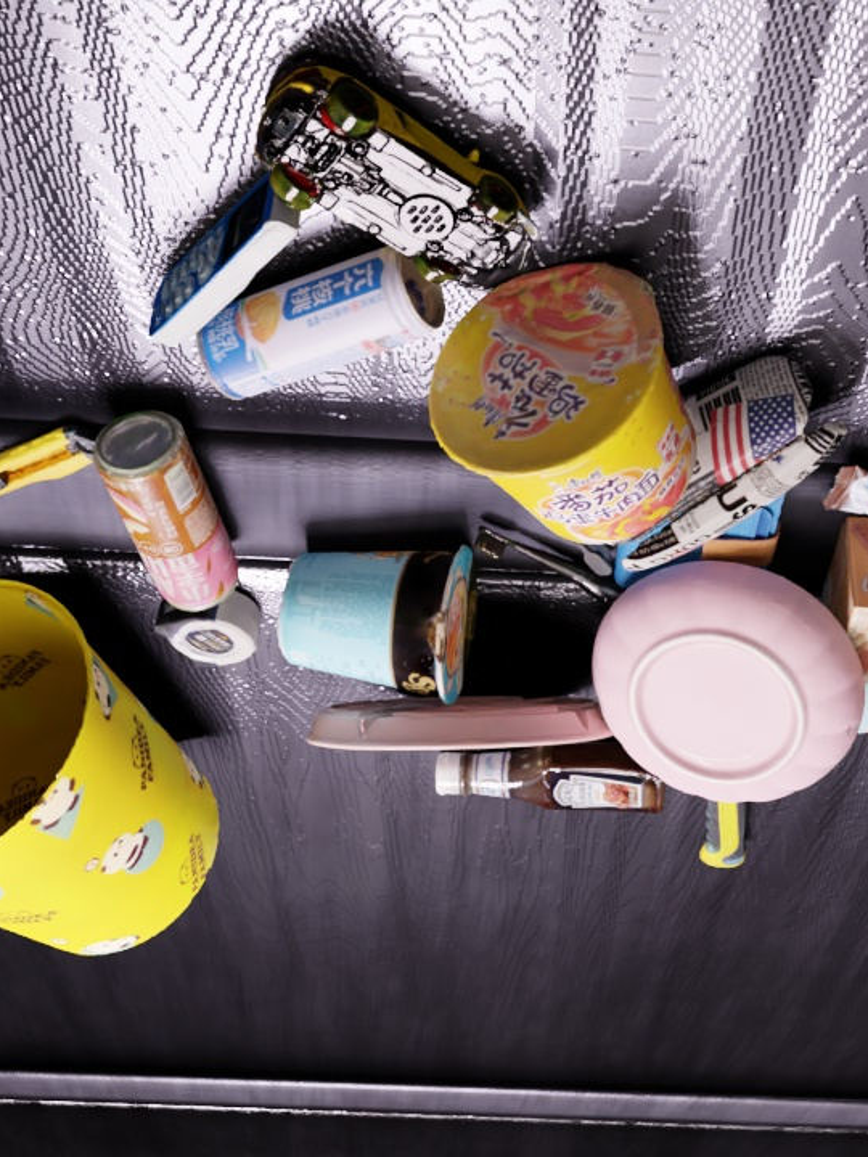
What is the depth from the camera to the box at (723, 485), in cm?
89.6
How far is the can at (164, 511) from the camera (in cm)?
96.6
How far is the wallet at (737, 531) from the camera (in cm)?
98.7
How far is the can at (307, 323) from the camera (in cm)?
82.6
